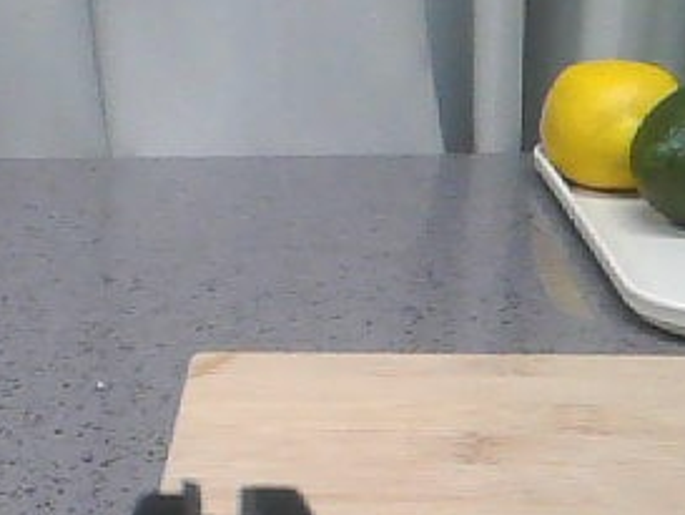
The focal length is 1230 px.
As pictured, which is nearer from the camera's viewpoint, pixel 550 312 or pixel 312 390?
pixel 312 390

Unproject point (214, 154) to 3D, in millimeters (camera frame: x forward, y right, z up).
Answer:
(703, -73, 59)

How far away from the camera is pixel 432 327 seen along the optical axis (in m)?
0.453

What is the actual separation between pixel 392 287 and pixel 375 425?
0.159 metres

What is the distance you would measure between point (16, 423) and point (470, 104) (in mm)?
410

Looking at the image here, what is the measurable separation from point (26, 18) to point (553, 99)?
0.929 feet

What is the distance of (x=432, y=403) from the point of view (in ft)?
1.151

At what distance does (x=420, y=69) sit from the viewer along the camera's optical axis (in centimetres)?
69.5

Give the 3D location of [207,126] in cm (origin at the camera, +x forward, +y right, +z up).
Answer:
(69.9, -7.7, 7.5)

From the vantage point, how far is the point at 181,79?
27.15 inches

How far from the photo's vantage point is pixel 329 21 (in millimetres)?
684

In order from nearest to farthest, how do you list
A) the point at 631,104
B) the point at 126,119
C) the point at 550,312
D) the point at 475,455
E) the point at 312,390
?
1. the point at 475,455
2. the point at 312,390
3. the point at 550,312
4. the point at 631,104
5. the point at 126,119

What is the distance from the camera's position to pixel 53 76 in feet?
2.218

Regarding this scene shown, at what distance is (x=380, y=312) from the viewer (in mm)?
466

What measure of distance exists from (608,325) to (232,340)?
0.447 feet

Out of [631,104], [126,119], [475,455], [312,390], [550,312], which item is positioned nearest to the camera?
[475,455]

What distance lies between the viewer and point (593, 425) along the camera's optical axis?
342 millimetres

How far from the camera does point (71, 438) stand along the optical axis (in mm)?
361

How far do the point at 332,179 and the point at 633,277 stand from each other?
0.199 m

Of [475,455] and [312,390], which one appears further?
[312,390]

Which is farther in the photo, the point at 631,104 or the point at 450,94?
the point at 450,94

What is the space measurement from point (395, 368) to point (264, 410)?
0.049 meters

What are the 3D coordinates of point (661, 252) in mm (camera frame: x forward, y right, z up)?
(529, 131, 2)
